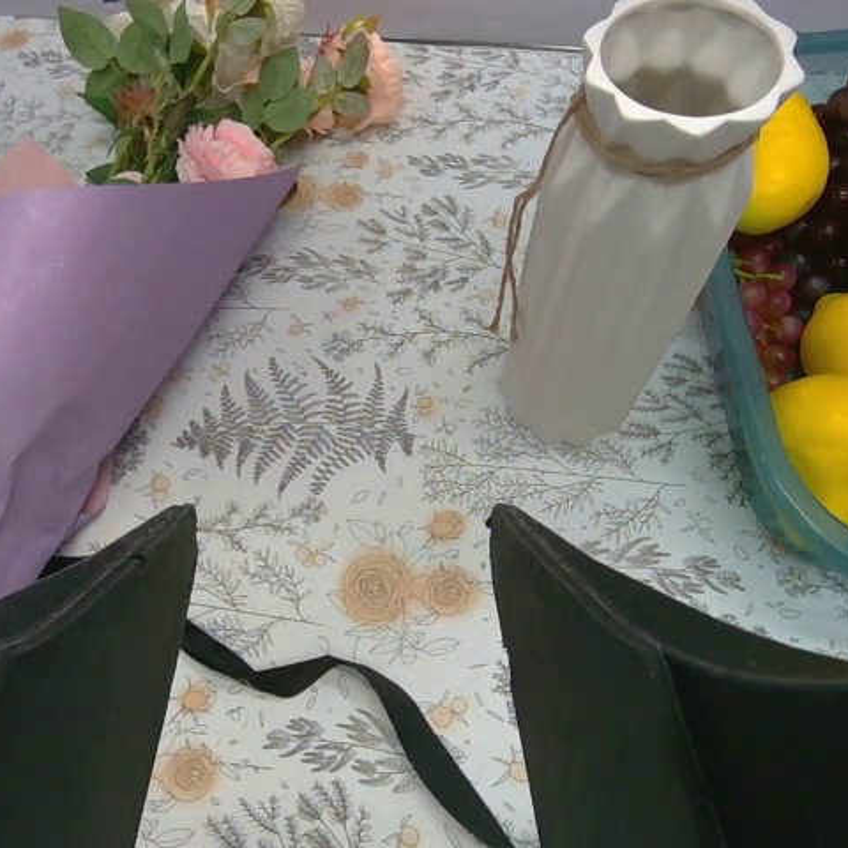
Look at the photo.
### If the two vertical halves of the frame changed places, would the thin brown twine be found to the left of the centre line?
yes

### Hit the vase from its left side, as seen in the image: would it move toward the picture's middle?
no

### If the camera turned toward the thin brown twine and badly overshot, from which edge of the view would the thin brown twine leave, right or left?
left

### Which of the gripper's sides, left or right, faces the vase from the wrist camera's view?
right

